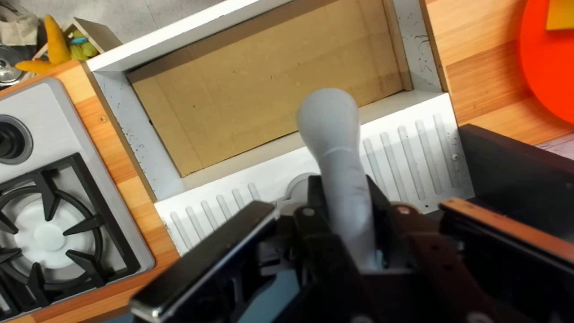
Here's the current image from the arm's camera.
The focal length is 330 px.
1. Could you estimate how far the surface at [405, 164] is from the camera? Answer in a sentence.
The range from the camera to the surface at [405, 164] is 13.0 inches.
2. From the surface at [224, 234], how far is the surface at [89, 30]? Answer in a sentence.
Measured point to point, the surface at [224, 234] and the surface at [89, 30] are 31.8 inches apart.
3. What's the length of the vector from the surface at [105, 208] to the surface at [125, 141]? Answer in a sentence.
The real-world distance between the surface at [105, 208] and the surface at [125, 141] is approximately 2.8 inches.
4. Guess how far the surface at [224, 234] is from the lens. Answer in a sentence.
The distance from the camera to the surface at [224, 234] is 4.3 inches.
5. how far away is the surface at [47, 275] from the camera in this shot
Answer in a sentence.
The surface at [47, 275] appears at a camera distance of 13.8 inches.
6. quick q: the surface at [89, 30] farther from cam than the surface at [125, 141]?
Yes.
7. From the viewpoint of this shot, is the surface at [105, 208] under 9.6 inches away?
No.
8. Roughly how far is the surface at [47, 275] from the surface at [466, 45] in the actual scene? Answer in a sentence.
In the real scene, the surface at [47, 275] and the surface at [466, 45] are separated by 18.9 inches, point to point.
